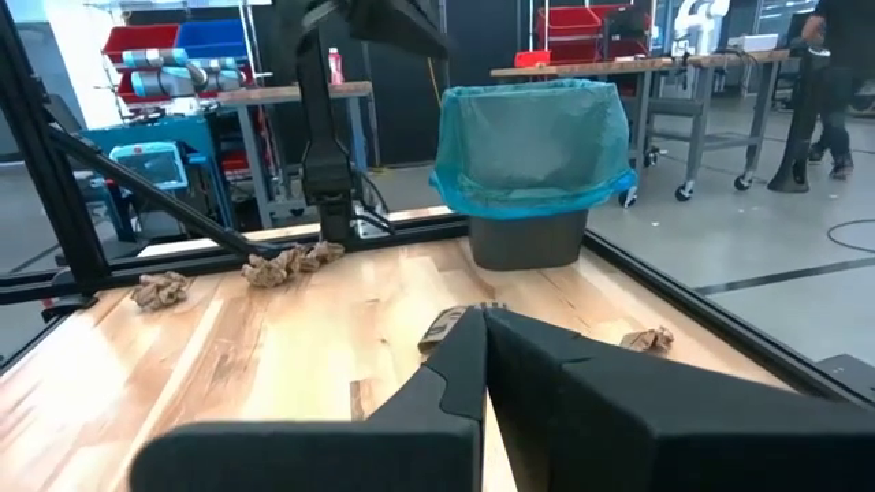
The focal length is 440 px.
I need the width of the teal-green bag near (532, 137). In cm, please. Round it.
about 16 cm
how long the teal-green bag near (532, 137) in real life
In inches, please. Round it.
about 9 in
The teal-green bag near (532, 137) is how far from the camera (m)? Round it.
about 0.53 m
